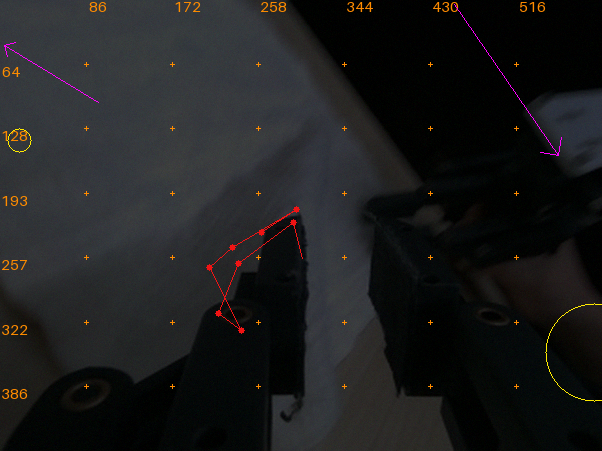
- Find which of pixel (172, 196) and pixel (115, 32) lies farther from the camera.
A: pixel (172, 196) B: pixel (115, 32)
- B
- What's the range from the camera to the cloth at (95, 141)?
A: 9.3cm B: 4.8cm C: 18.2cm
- C
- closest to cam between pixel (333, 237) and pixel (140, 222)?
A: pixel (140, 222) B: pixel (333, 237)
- A
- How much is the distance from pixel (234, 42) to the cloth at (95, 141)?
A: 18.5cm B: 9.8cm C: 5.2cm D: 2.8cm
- A
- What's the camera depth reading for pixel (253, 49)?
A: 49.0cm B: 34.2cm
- B
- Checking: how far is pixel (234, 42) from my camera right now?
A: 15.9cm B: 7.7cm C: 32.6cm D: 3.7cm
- C
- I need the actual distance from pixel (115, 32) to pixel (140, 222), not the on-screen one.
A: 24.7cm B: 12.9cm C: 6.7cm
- B
